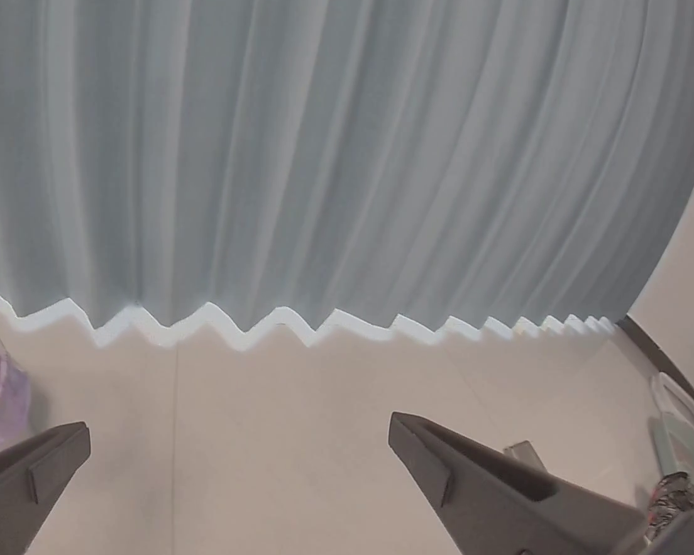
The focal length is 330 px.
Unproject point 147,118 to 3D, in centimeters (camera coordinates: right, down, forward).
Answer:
(-33.5, -28.6, 46.2)

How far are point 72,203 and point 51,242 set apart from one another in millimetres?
151

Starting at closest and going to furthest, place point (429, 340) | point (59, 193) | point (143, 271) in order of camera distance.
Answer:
point (59, 193) < point (143, 271) < point (429, 340)

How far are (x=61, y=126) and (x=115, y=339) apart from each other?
47.5 cm

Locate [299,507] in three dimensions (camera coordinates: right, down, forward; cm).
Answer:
(-5.9, 39.7, 49.8)

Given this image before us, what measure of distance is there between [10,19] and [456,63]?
812 millimetres

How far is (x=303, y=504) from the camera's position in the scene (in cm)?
50.5

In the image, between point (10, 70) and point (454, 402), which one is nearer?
point (10, 70)

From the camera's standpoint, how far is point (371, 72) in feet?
1.76

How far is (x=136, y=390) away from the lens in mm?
541

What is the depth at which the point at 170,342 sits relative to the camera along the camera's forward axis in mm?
661

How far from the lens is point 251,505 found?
46.8 cm

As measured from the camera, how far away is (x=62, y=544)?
0.909ft

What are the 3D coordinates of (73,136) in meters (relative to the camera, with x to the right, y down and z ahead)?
(-0.433, -0.239, 0.382)

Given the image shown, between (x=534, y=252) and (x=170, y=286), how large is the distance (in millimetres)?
1025

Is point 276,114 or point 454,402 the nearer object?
point 276,114

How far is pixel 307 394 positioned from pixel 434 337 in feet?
1.54

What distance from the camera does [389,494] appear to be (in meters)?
0.57

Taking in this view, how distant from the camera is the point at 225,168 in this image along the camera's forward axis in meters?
0.59

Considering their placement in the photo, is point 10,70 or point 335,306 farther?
point 335,306

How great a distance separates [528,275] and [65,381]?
1292 millimetres

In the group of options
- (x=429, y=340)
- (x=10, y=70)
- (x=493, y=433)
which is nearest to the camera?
(x=10, y=70)

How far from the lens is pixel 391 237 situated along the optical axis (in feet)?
2.59
